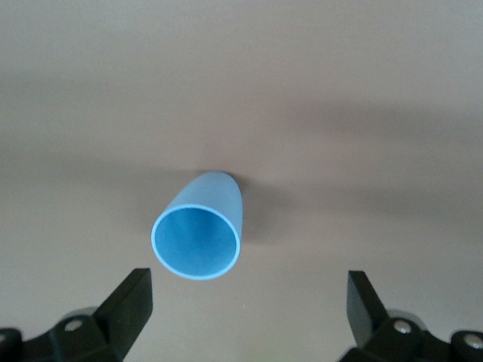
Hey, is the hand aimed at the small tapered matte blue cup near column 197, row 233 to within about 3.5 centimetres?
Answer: no
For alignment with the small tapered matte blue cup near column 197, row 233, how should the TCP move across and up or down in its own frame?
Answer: 7.0 centimetres left / 4.4 centimetres down.
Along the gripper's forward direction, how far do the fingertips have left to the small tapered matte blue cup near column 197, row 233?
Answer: 18.9 centimetres forward.
